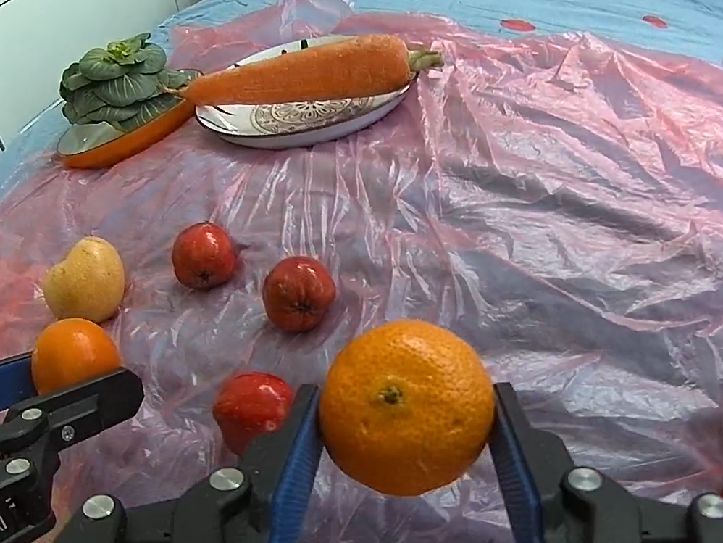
Q: What would you say the width of the orange at pixel (x=407, y=399) is, in centimetres? Digits only.
A: 4.1
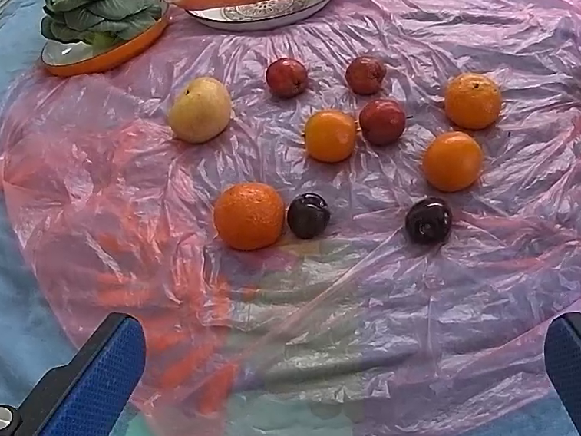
Q: What would you say the width of the yellow pear is, in centimetres? Digits only.
A: 5.4
